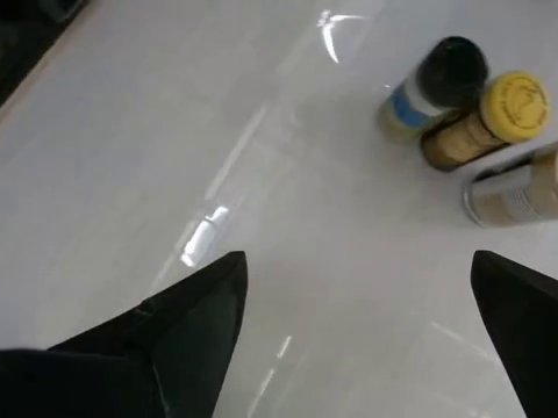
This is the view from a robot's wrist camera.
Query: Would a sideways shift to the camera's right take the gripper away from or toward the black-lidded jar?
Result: Toward
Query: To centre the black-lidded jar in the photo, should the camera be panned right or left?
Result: Right
